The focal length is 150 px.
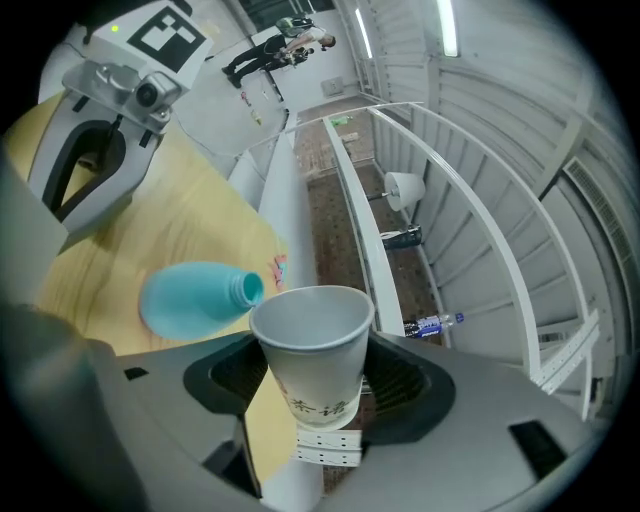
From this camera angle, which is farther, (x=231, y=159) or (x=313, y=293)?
(x=231, y=159)

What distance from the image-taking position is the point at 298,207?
3.622 ft

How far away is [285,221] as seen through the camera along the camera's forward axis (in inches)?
32.64

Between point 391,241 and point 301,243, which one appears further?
point 301,243

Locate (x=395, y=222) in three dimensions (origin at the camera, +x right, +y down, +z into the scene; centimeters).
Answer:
(65.1, -29.7, 115.9)

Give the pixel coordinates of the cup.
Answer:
(312, 345)

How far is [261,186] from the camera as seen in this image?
4.698ft

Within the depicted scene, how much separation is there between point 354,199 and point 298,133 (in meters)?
3.326

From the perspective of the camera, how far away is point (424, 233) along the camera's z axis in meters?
0.869

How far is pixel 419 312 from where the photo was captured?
82.8 centimetres

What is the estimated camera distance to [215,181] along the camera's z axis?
247 millimetres

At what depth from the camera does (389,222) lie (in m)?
1.177

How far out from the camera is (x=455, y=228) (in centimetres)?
53.7

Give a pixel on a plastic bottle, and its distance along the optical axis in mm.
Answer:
(432, 324), 367 mm

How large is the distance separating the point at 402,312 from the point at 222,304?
1.038 m

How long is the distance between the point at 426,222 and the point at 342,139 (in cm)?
78.2

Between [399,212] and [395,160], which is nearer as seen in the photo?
[395,160]

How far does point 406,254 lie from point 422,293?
0.301m

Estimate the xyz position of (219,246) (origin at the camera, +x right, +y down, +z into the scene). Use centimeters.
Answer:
(-17.0, -2.1, 23.7)

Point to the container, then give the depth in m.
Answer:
[195,297], 0.088 m
